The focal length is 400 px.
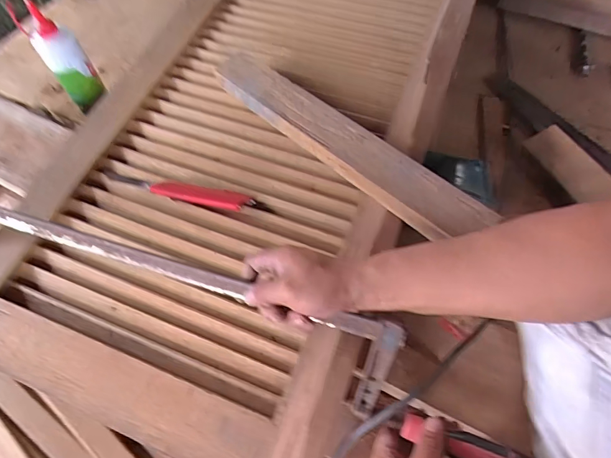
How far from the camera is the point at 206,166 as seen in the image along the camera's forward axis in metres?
0.576

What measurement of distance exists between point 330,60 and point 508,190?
0.368 meters

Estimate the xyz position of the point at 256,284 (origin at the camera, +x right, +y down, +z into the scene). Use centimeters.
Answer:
(-4.9, 5.6, 40.3)

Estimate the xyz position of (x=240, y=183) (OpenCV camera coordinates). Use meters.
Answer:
(-0.091, -0.064, 0.555)

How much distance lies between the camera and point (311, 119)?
0.550 metres

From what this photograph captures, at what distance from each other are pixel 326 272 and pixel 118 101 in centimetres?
49.5

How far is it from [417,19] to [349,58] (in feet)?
0.480

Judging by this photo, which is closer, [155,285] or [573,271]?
[573,271]

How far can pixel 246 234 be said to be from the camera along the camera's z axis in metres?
0.521

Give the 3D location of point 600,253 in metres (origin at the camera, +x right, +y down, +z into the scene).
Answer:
(0.223, 0.019, 0.300)

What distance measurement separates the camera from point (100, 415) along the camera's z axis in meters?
0.425

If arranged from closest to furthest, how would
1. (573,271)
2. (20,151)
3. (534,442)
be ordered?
(573,271) → (534,442) → (20,151)

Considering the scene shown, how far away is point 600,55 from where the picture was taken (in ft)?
2.636

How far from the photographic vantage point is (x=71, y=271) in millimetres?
510

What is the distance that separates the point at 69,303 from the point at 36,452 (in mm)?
180

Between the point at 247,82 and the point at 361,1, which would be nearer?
the point at 247,82

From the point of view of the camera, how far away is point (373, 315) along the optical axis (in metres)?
0.382

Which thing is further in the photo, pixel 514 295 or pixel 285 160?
pixel 285 160

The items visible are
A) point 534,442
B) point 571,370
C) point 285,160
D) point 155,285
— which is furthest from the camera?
point 285,160

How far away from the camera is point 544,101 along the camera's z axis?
77.6 cm

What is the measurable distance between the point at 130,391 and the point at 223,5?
670 mm

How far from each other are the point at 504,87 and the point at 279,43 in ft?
1.453

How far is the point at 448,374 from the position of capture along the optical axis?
44.5 centimetres
